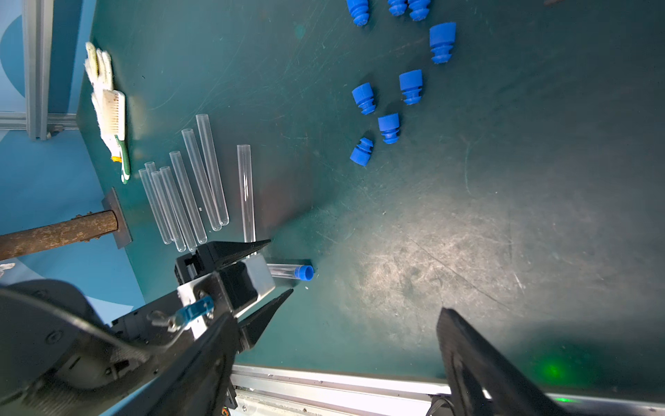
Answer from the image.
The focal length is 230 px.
Would lining up on the blue stopper at pixel <442, 32> mean heading right? Answer in JSON. Answer: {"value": true}
Where is the small bright-blue plastic stopper at pixel <389, 122> left-right relative to the gripper fingers, and how far? I need it in centimetres. Answer in JSON. Use signs: + is right. Answer: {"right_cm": 4.2}
please estimate depth for the small bright-blue plastic stopper at pixel <389, 122>
I need it in centimetres. Answer in JSON. Answer: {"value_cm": 18.2}
Moving forward 20 centimetres along where it's aimed, does the hand stay short of the blue stopper at pixel <442, 32>? Answer in JSON. Answer: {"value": false}
